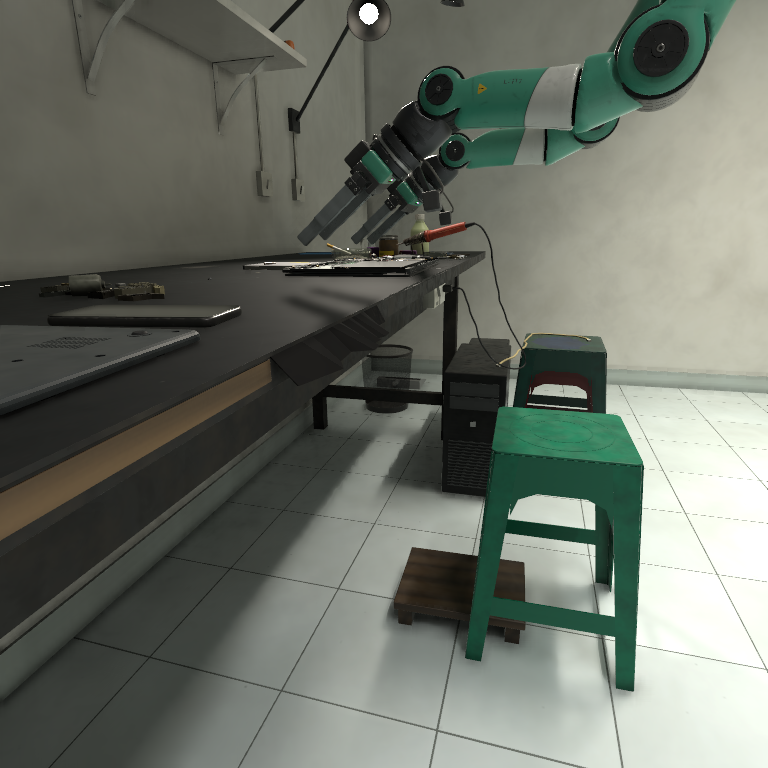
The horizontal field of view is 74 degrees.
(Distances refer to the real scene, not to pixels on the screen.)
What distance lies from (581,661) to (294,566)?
2.316 ft

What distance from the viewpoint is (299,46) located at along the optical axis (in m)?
1.984

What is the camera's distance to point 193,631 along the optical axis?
1.114 m

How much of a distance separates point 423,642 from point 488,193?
2346 mm

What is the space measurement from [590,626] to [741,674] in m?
0.332

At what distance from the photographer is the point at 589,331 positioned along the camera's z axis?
9.206 feet

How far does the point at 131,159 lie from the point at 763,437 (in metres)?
2.460

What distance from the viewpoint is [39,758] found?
0.847 meters

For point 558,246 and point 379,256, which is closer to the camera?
point 379,256

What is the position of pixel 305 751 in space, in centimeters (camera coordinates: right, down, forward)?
(-13.2, 61.7, 85.3)

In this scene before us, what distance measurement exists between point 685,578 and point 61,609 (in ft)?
4.724

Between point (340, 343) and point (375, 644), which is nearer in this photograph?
point (340, 343)

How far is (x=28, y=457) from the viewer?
0.579 feet

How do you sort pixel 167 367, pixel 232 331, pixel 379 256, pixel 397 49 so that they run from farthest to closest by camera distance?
pixel 397 49 → pixel 379 256 → pixel 232 331 → pixel 167 367

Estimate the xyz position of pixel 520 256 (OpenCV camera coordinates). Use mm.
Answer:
(750, -701, 2791)

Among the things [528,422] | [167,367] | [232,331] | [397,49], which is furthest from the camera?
[397,49]

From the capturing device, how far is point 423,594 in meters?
1.131

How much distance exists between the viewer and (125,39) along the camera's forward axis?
1149 mm

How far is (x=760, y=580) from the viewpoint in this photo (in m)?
1.251

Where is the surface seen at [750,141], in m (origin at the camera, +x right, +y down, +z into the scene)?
(1.720, -1.138, 2.384)

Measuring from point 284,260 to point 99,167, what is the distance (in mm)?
506

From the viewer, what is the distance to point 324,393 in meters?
2.210

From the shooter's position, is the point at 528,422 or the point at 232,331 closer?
the point at 232,331
